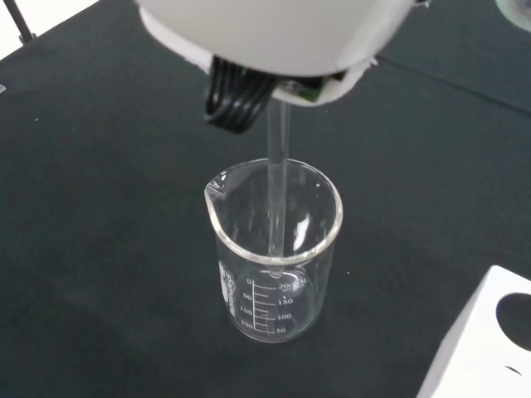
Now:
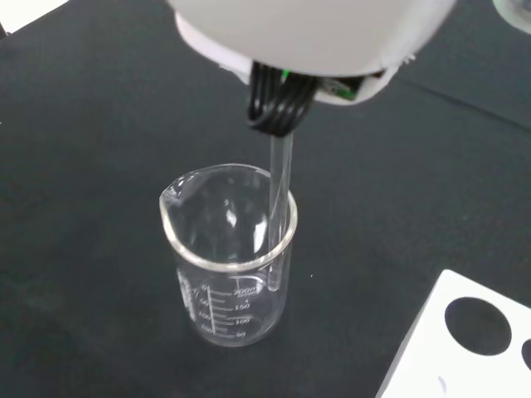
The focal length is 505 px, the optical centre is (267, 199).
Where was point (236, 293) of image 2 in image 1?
[280, 287]
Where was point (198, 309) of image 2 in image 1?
[240, 304]
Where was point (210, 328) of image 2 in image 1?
[250, 324]
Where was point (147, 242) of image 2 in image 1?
[183, 239]
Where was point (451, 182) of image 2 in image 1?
[488, 181]
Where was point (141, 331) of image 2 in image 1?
[180, 326]
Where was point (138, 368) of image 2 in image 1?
[178, 363]
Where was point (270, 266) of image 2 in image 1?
[316, 260]
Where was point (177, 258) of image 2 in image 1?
[222, 250]
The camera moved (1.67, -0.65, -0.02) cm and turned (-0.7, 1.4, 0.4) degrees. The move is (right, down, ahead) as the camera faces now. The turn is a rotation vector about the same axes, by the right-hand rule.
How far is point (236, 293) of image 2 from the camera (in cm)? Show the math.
In image 1: (280, 287)
Lens distortion: small
Corrected for the turn = (280, 287) rotated by (0.7, -1.4, -0.4) degrees = (268, 281)
Shift in x = 268 − 236 = 32 px
Pixels from centre = 268 − 267 = 1 px
Depth = (focal length × move right − pixels from centre × move ahead) ÷ shift = (505 × 1.67 − 1 × (-0.02)) ÷ 32 = (843.35 − (-0.02)) ÷ 32 = 843.37 ÷ 32 = 26.4 cm
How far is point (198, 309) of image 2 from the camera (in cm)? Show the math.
In image 1: (240, 304)
Lens distortion: small
Corrected for the turn = (240, 304) rotated by (0.7, -1.4, -0.4) degrees = (228, 298)
Shift in x = 228 − 198 = 30 px
Pixels from centre = 228 − 267 = -39 px
Depth = (focal length × move right − pixels from centre × move ahead) ÷ shift = (505 × 1.67 − (-39) × (-0.02)) ÷ 30 = (843.35 − 0.78) ÷ 30 = 842.57 ÷ 30 = 28.1 cm
